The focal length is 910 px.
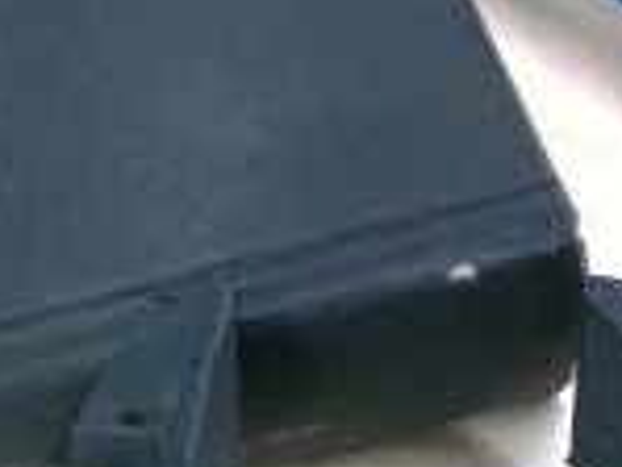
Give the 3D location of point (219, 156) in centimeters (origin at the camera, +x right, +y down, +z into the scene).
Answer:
(-1.0, -0.9, 10.4)

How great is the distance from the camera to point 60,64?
121mm

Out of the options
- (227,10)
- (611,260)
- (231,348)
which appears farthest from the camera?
(611,260)

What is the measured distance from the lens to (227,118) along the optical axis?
108 mm

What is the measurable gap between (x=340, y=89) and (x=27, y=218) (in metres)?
0.039

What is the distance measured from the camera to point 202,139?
0.106 m

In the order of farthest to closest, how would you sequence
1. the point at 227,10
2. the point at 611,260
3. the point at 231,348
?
the point at 611,260 > the point at 227,10 > the point at 231,348

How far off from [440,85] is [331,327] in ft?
0.110

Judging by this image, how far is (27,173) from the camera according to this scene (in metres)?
0.106

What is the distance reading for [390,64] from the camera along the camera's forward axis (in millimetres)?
112

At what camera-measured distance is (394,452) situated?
13.3 centimetres

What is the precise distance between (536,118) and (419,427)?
0.217 ft

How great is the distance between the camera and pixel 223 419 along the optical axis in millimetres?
84

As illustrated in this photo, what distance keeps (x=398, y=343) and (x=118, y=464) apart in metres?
0.038

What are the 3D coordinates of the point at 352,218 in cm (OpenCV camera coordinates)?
(0.4, -0.1, 9.7)

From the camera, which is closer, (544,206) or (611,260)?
(544,206)

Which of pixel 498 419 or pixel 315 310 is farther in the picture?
pixel 498 419

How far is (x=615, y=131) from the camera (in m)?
0.163

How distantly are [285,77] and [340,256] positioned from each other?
29mm

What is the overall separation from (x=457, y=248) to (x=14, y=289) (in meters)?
0.046

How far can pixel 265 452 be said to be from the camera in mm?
124

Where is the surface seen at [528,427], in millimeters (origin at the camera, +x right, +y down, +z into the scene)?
(32, 29, 133)

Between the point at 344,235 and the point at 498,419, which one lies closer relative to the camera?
the point at 344,235
